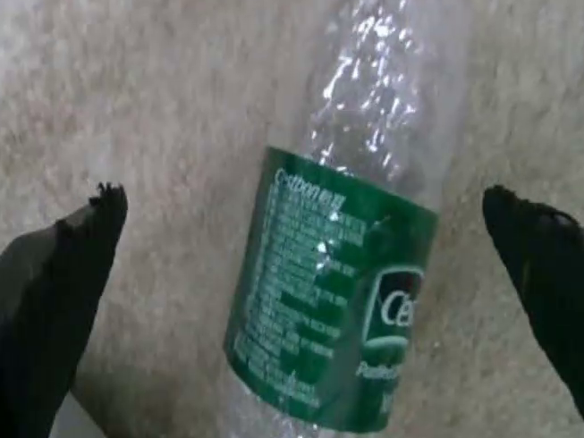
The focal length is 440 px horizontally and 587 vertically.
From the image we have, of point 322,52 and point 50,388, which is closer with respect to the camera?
point 50,388

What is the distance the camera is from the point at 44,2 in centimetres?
18.7

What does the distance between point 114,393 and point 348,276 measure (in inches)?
5.38

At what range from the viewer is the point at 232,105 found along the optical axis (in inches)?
7.16

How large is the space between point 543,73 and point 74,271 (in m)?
0.17

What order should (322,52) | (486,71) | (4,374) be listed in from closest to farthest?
(4,374) < (322,52) < (486,71)

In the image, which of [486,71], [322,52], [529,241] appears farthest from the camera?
[486,71]

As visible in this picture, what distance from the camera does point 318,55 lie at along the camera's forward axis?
0.478 feet

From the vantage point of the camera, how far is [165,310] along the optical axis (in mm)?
194

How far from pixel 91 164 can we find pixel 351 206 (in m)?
0.13

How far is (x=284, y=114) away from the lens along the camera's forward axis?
0.588ft

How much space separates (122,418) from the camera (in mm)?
203

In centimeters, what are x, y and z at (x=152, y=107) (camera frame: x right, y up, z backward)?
(-6.1, 3.6, -18.6)

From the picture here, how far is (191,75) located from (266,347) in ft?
0.32

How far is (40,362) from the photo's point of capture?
0.258ft

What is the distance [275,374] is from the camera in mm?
125

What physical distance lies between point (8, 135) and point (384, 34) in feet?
0.56

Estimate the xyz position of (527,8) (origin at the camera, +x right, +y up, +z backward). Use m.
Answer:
(0.088, 0.059, -0.166)

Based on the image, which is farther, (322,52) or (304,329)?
(322,52)

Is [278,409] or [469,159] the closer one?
[278,409]

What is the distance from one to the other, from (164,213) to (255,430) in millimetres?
89

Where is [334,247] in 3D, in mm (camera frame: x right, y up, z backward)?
(12, -6, -121)

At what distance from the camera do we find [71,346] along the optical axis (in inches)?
3.56
